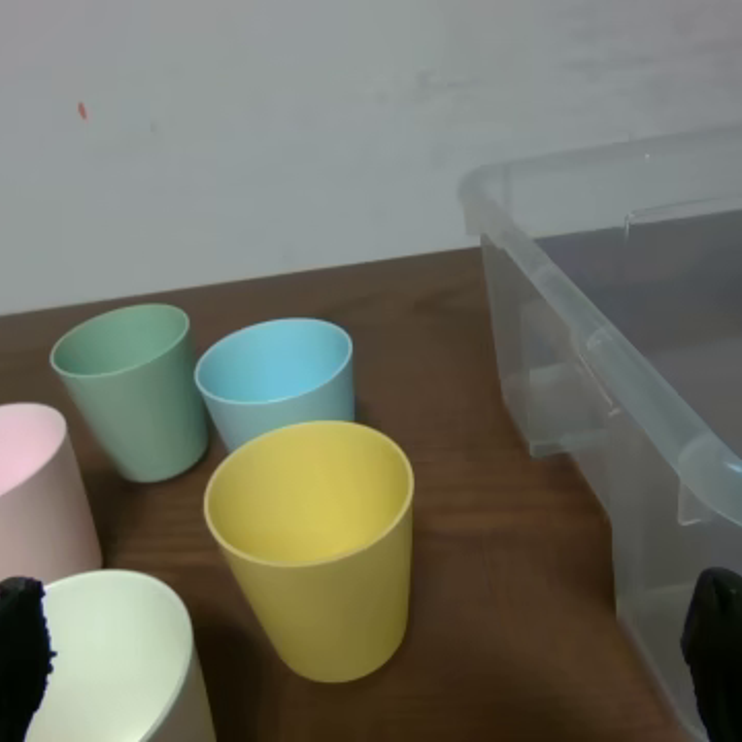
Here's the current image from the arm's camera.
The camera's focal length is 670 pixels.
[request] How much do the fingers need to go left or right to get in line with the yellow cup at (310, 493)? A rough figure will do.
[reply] Left: 2 cm.
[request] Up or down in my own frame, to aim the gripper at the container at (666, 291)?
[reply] Down.
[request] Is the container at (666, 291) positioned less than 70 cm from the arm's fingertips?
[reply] Yes.
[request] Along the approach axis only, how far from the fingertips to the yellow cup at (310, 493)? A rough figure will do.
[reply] Around 16 cm.
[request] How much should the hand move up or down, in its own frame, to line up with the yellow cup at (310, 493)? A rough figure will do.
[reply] Down: 10 cm.
